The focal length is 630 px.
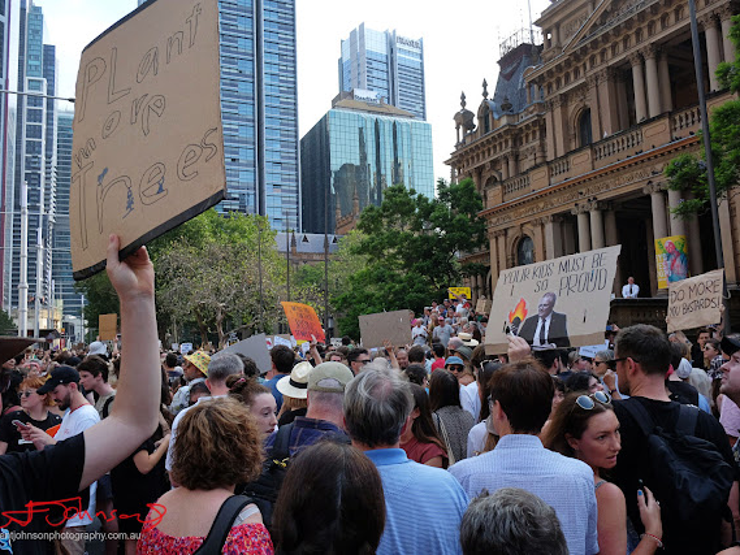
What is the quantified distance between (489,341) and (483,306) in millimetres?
19155

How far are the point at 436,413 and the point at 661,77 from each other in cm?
2713

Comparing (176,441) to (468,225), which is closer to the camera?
(176,441)

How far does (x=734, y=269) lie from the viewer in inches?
858

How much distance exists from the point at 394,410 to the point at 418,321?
78.1 ft

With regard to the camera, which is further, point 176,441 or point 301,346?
point 301,346

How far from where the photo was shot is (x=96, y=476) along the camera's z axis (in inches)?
84.6

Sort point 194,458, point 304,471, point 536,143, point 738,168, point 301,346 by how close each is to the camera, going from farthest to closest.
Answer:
point 536,143 → point 301,346 → point 738,168 → point 194,458 → point 304,471

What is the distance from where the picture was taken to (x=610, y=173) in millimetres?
26163

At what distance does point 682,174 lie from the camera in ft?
55.6

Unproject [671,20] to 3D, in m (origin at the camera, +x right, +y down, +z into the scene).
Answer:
(12.52, -10.69, 26.00)

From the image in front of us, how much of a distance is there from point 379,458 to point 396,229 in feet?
127

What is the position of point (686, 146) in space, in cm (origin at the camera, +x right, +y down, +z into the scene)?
(1139, -473, 2259)

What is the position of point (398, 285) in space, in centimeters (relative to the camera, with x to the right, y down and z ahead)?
(175, 48, 3820)

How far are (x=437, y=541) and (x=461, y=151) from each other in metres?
46.0

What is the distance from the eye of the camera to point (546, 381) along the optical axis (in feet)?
10.8

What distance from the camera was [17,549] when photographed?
6.23ft

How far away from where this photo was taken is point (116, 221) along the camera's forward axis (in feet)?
7.61

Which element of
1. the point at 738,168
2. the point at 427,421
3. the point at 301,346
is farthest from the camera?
the point at 301,346

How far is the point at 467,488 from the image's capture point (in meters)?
3.15

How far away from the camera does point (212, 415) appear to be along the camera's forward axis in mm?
2984

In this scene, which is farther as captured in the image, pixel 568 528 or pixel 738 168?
pixel 738 168

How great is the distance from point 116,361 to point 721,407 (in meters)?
8.39
